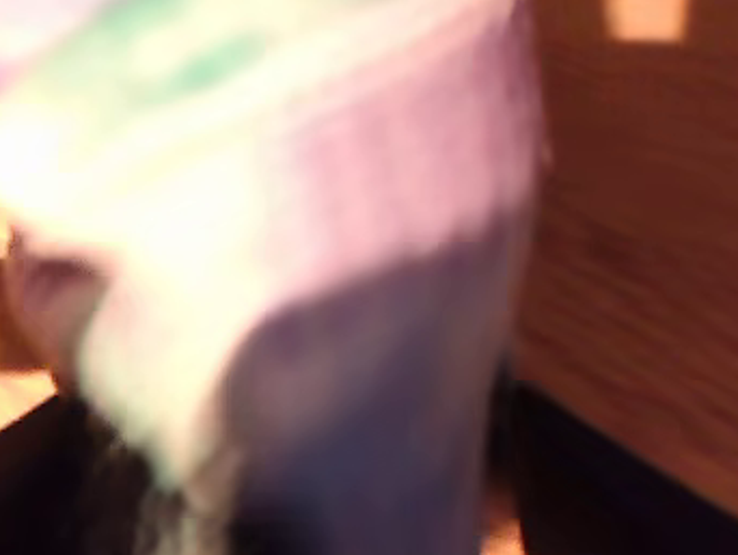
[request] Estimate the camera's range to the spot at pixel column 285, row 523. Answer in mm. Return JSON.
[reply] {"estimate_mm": 95}
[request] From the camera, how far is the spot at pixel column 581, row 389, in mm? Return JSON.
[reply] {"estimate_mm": 143}
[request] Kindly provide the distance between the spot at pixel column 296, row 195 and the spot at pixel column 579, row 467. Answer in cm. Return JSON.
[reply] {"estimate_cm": 4.4}
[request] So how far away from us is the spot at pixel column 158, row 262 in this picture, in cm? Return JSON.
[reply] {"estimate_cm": 9.1}
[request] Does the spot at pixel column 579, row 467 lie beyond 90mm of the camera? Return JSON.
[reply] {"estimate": true}
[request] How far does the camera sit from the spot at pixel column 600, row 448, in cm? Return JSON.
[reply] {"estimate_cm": 11.4}
